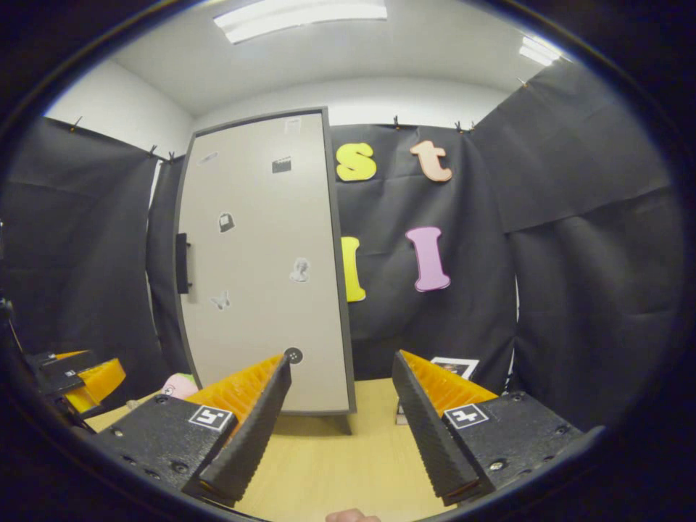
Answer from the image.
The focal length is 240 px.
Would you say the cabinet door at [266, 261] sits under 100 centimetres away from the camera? yep
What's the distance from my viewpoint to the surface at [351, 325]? 100 centimetres
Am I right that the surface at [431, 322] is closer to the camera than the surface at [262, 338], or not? nope
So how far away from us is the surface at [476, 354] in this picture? 92 centimetres
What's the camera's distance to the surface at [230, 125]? 46 centimetres
